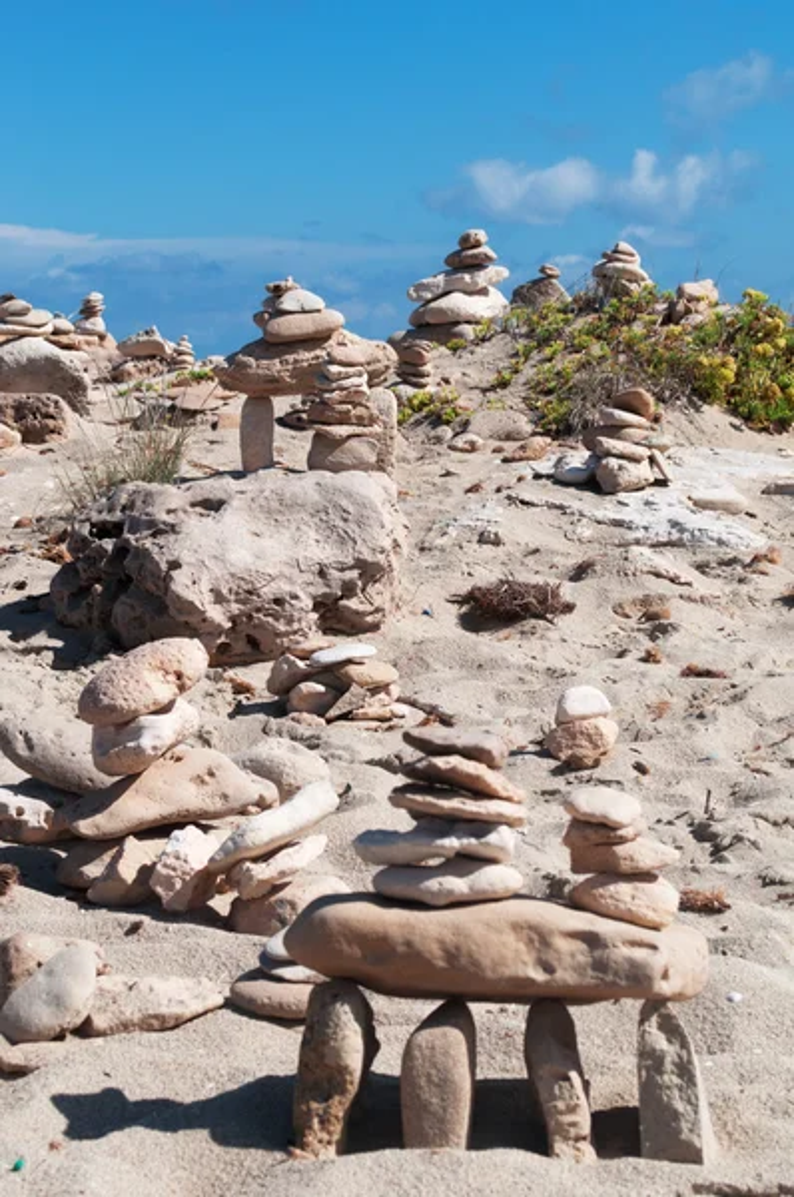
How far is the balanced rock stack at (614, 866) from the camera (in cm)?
347.9
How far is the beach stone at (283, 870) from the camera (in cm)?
459.8
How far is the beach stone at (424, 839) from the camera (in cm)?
339.1
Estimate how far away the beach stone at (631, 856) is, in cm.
348.8
